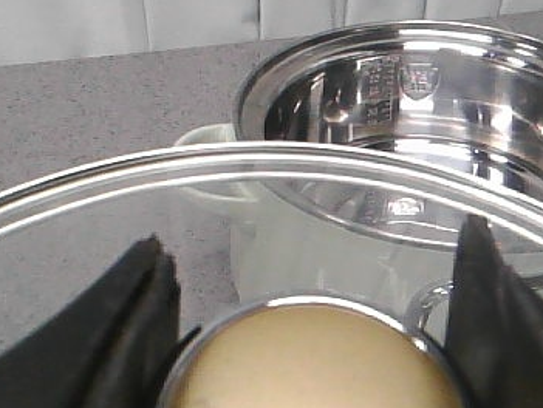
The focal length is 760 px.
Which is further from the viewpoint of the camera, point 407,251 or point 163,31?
point 163,31

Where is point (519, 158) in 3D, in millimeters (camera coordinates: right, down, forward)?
(165, -30, 496)

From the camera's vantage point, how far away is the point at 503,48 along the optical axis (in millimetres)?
487

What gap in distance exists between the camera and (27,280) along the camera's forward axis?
0.509 metres

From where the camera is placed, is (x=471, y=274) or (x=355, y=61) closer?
(x=471, y=274)

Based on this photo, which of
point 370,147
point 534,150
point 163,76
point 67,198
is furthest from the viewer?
point 163,76

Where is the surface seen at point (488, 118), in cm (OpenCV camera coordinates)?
(14.8, -5.8, 50.8)

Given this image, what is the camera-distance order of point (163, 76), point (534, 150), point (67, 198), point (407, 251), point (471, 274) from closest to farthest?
point (471, 274) < point (67, 198) < point (407, 251) < point (534, 150) < point (163, 76)

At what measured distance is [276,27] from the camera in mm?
789

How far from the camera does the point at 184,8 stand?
0.756 m

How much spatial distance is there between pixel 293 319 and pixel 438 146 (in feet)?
1.440

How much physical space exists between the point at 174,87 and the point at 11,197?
0.539m

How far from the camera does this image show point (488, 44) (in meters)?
0.492

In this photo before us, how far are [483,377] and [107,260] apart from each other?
1.435ft

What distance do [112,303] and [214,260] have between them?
0.420m

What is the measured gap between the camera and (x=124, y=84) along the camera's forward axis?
72.9 cm

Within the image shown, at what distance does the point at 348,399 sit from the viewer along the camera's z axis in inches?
3.83

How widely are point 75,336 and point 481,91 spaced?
45.4 centimetres

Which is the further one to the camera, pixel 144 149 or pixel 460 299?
pixel 144 149

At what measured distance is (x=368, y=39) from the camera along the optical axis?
1.636 feet

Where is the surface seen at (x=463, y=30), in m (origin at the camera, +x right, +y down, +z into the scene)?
(0.130, -0.118, 0.500)

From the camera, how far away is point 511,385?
9.5 centimetres

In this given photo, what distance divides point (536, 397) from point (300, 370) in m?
0.029
